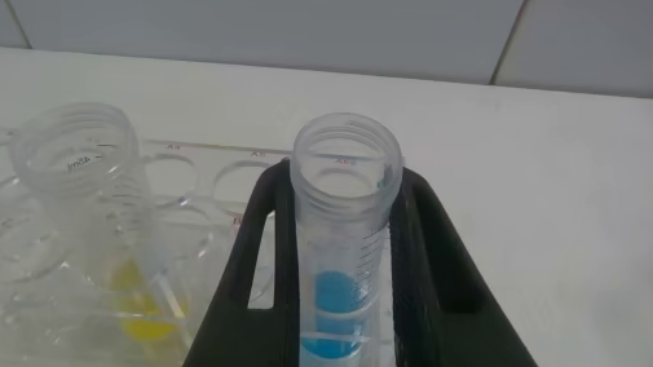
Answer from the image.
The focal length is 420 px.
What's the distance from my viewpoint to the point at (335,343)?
6.1 in
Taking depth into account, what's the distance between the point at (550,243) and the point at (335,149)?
7.2 in
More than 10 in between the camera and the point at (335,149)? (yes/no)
no
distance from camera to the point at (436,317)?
3.1 in
